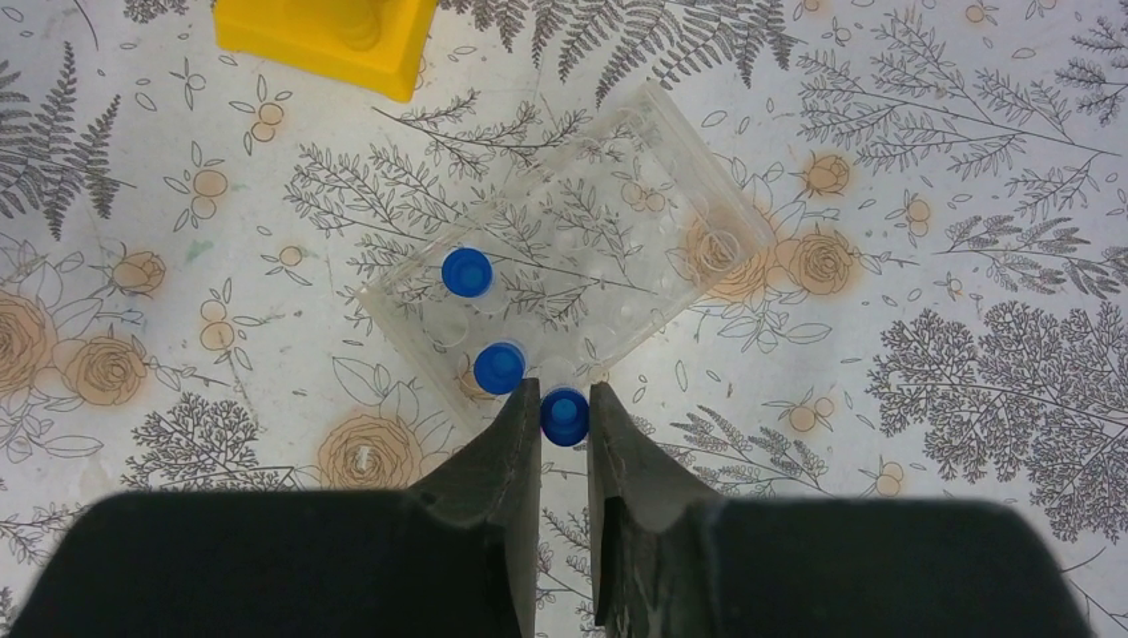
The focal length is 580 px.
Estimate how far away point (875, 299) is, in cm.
24.9
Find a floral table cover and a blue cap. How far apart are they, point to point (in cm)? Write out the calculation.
Floral table cover: pixel (894, 366), depth ≈ 24.9 cm
Blue cap: pixel (467, 271), depth ≈ 14.5 cm
Difference across the image ≈ 17.0 cm
Depth difference = 24.9 - 14.5 = 10.4 cm
Straight-line distance = sqrt(difference across the image^2 + depth difference^2) = sqrt(17.0^2 + 10.4^2) = 19.9 cm
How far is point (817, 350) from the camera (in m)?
0.25
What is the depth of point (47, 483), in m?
0.22
